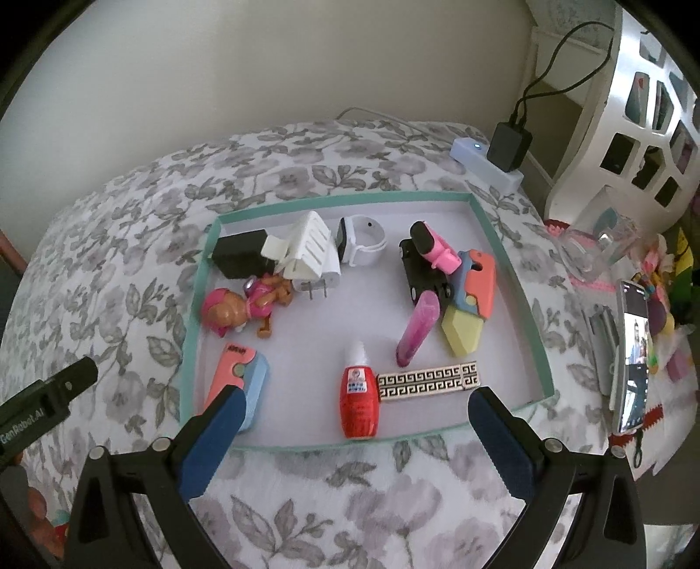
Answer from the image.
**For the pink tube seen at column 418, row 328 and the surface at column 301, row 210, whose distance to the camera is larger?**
surface at column 301, row 210

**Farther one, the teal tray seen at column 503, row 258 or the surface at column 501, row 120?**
surface at column 501, row 120

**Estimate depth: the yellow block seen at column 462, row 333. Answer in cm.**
20.4

